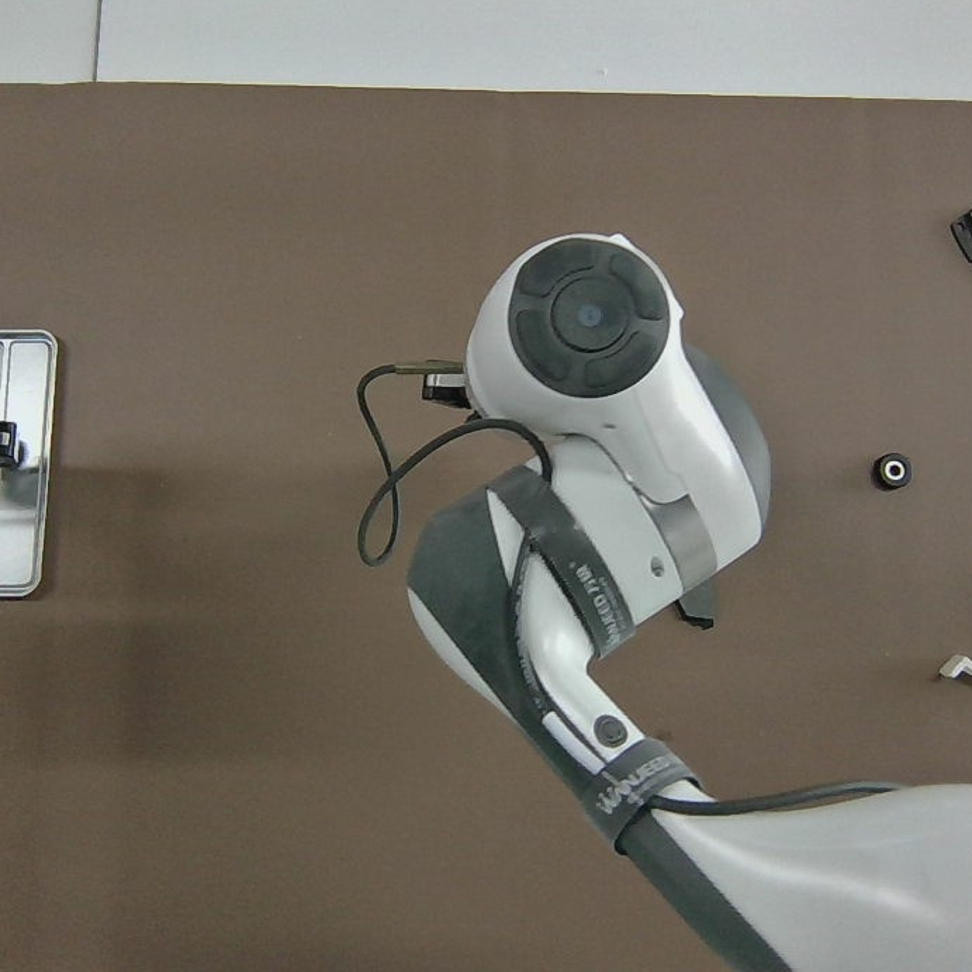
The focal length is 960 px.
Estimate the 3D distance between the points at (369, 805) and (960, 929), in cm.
59.5
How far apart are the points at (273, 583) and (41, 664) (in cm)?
21.4
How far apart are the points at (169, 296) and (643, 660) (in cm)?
54.8
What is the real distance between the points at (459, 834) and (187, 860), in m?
0.23
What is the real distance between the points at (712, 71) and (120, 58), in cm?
57.4
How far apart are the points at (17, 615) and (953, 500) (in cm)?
84.9
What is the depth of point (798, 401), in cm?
89.2
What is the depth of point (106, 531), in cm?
86.1
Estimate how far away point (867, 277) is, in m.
0.90
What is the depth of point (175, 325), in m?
0.89
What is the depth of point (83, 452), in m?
0.87
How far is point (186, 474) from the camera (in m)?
0.88
